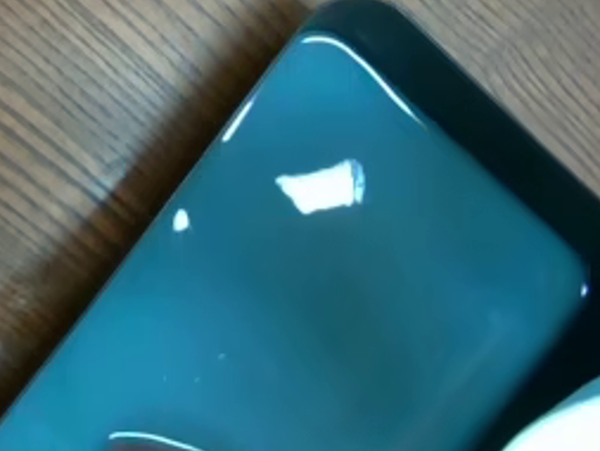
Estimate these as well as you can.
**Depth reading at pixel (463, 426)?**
0.345 m.

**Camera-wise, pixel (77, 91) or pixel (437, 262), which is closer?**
Pixel (77, 91).

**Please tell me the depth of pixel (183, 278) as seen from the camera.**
0.291 m.

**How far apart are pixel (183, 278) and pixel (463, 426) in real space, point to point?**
0.139 m.

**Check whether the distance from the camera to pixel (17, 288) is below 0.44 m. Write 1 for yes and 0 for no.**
1

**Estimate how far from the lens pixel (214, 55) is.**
0.290 m.

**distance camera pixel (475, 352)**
0.342 m.

